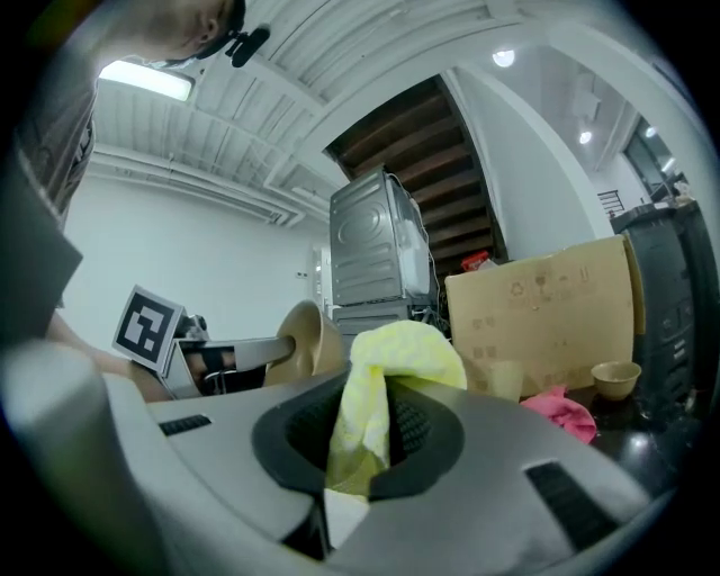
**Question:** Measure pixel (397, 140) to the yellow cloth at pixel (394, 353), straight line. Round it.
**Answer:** The vector from pixel (397, 140) to the yellow cloth at pixel (394, 353) has a length of 189 centimetres.

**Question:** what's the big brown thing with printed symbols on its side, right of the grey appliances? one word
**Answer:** Box

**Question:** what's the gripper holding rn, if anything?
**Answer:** It's holding a yellow and white cloth.

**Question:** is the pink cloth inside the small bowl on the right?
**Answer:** No, the pink cloth is lying on the dark surface beside the bowl.

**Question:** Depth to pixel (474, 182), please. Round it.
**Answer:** Looking through the camera, pixel (474, 182) is about 128 centimetres away.

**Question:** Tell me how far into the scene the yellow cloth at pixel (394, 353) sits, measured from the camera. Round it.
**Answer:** The range from the camera to the yellow cloth at pixel (394, 353) is 8 centimetres.

